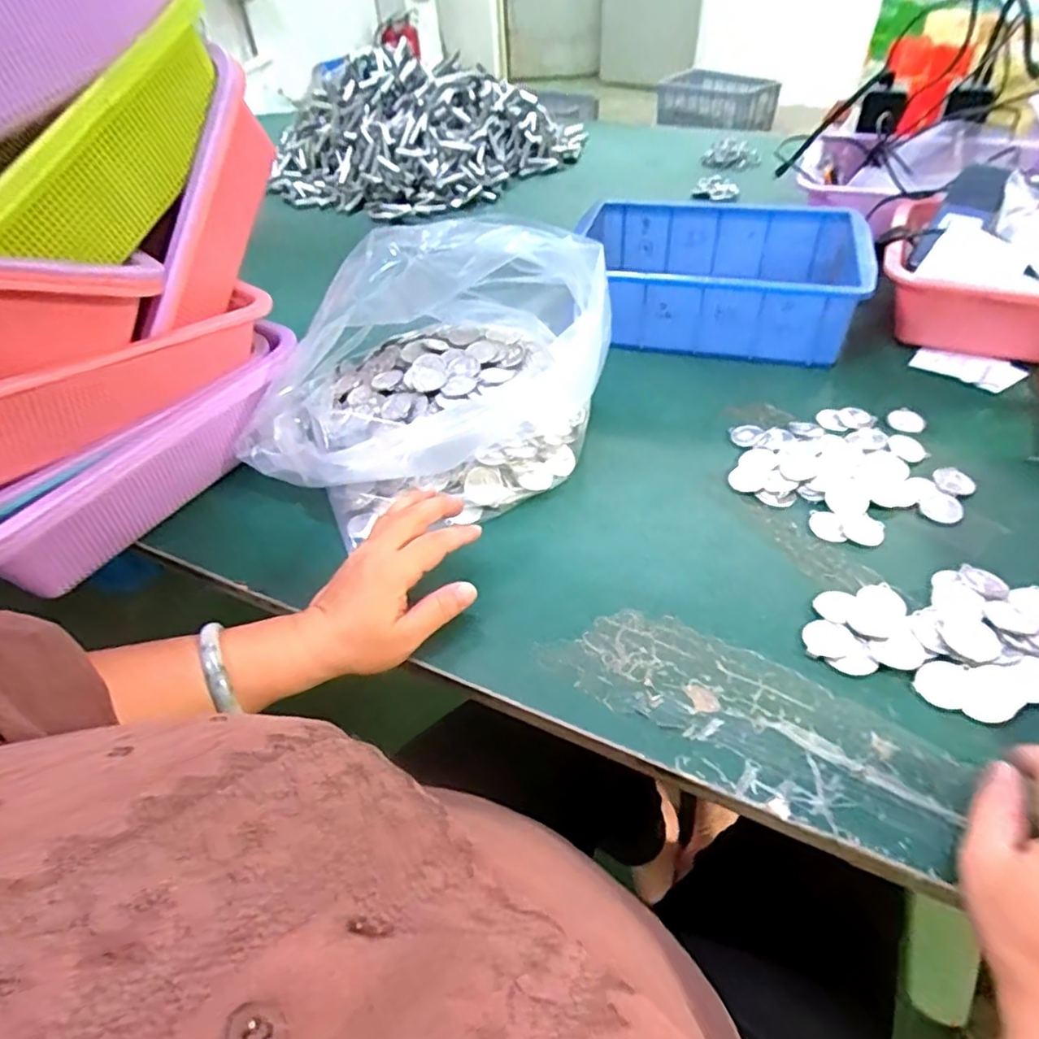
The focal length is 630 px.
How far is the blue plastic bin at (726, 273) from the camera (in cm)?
69.5
